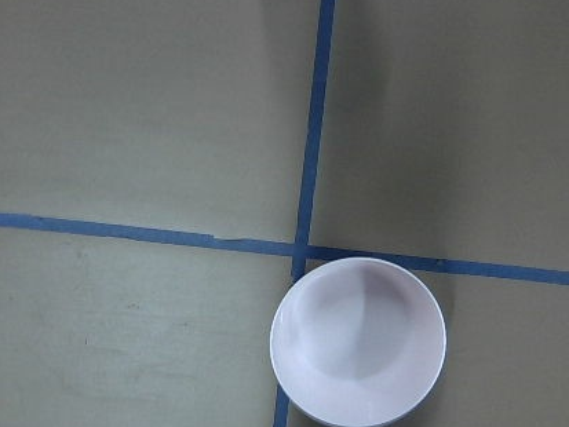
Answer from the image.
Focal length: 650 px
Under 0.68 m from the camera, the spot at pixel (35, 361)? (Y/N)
Y
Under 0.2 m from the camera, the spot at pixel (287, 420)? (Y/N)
N
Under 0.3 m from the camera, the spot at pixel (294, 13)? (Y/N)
N
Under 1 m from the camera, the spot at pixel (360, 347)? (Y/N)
Y
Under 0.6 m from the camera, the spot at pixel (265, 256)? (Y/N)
Y
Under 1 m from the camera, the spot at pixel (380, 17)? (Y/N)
Y
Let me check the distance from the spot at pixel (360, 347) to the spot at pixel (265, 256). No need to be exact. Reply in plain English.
Just about 0.10 m.
